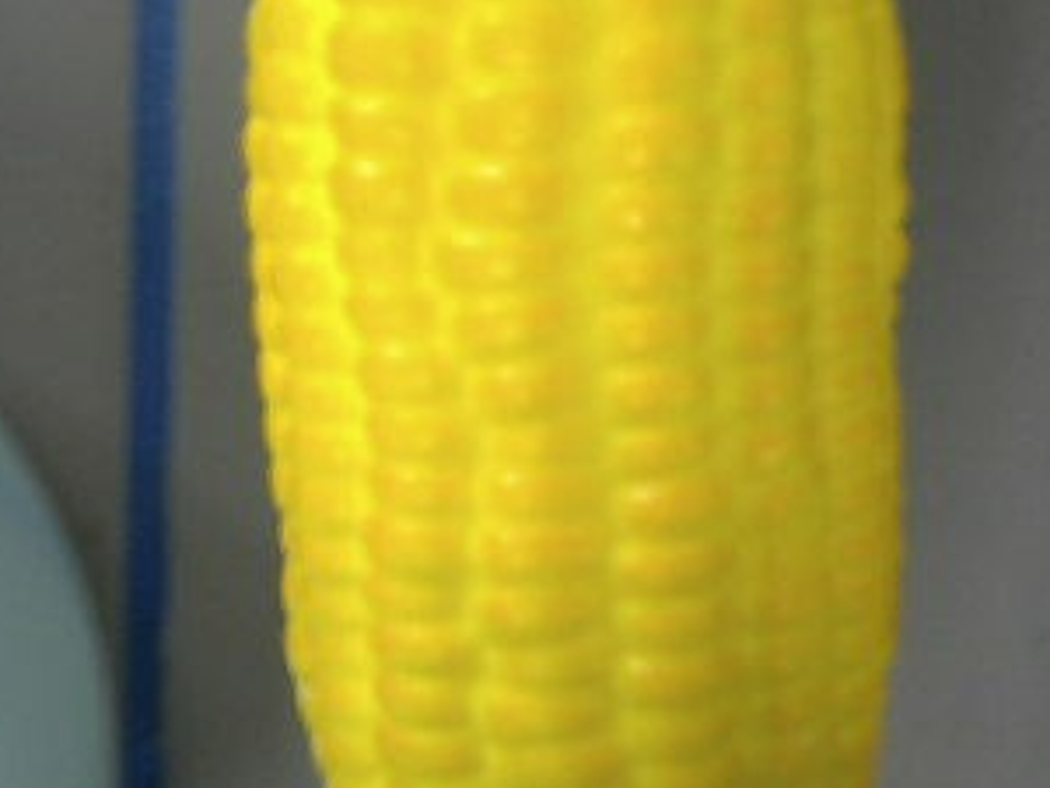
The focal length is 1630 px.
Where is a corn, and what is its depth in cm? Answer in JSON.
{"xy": [572, 148], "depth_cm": 11.2}
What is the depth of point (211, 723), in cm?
36.1
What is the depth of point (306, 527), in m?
0.126
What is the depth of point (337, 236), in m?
0.118
